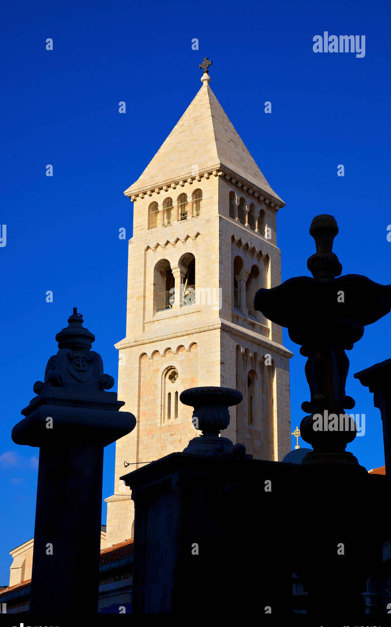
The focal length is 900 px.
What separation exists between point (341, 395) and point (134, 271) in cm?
4194

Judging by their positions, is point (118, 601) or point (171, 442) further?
point (171, 442)

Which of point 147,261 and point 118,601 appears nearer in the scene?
point 118,601

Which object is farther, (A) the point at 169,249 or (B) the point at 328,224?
(A) the point at 169,249

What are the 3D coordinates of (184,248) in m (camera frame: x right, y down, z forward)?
(-0.57, -3.43, 47.93)

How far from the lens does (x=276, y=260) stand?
51.1 m

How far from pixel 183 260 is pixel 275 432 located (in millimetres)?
10300

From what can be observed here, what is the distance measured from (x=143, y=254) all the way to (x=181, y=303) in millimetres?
4465

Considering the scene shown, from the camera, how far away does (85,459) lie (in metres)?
8.54

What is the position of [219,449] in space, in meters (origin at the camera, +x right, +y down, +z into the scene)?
(0.27, 1.56, 10.39)

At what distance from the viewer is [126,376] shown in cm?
4707

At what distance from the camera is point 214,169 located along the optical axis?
47585 mm

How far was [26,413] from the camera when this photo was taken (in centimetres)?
903

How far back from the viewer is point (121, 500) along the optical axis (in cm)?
4369

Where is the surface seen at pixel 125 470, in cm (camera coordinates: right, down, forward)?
(-348, 780, 4498)

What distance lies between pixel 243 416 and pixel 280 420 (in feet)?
9.28

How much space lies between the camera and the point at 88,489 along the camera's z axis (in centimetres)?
847

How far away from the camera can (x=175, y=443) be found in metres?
43.7

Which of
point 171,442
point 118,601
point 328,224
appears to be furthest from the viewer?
point 171,442

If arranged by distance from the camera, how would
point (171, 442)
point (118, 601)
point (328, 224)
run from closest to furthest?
1. point (328, 224)
2. point (118, 601)
3. point (171, 442)

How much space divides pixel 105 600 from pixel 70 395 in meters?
20.1

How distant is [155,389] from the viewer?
46225 mm

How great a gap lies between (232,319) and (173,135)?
1254 cm
